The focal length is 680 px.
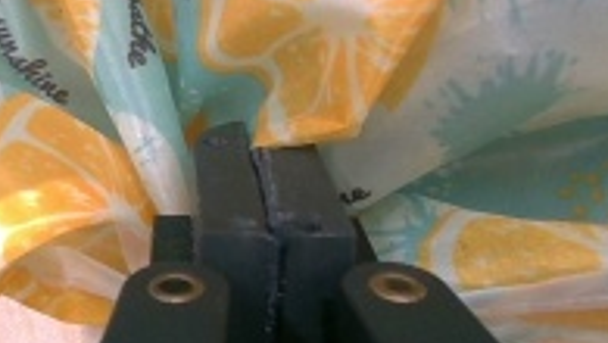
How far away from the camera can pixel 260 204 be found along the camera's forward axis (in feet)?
0.278

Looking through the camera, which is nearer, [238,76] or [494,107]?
[238,76]

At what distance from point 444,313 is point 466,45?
45 mm

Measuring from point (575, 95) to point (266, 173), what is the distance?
62 mm

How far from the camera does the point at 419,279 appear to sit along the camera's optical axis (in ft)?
0.255

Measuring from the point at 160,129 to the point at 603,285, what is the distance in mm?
64

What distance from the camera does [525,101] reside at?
0.405 feet

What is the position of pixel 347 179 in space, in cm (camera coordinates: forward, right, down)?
(10.6, 0.6, 0.1)

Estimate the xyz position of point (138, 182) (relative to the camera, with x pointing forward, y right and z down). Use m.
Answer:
(0.092, -0.023, 0.002)

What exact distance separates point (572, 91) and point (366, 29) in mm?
48

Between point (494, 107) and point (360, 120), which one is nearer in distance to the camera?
point (360, 120)

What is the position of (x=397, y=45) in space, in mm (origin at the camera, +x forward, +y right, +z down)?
(92, 12, -17)

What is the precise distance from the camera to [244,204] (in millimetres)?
84

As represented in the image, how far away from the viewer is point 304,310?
0.082 metres

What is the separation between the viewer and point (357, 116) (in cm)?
9.6

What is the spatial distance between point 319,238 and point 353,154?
2.6 centimetres

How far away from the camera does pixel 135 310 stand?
6.6 centimetres

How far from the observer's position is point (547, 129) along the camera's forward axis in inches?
4.19

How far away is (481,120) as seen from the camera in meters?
0.113

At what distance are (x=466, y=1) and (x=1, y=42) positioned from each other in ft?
0.210
